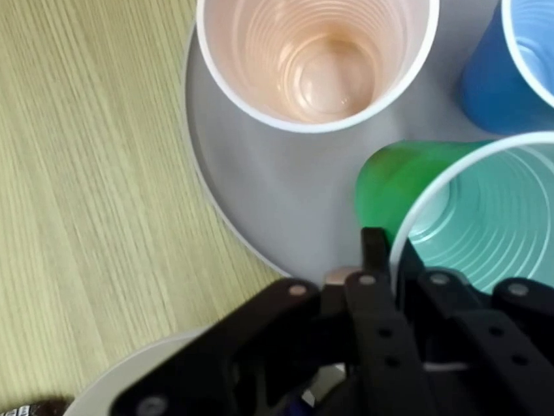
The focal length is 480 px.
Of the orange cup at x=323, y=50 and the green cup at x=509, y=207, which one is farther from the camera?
orange cup
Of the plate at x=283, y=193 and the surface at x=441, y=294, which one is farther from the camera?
plate at x=283, y=193
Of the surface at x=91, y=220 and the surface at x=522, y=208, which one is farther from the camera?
surface at x=91, y=220
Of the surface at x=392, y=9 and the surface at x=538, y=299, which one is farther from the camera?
surface at x=392, y=9
